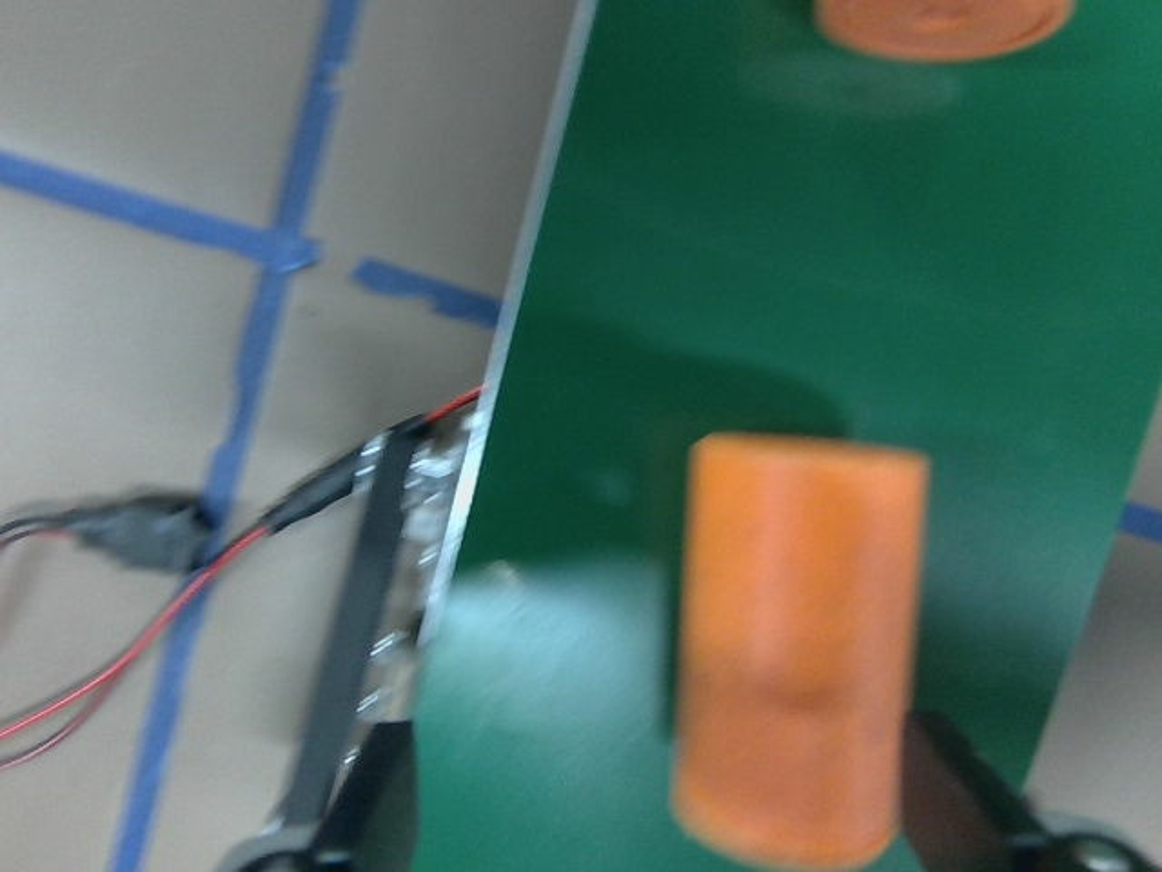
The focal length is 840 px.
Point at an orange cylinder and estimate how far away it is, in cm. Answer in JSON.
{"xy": [805, 527], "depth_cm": 17.3}
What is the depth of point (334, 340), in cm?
25.6
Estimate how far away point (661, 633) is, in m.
0.198
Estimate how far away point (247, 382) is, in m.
0.256
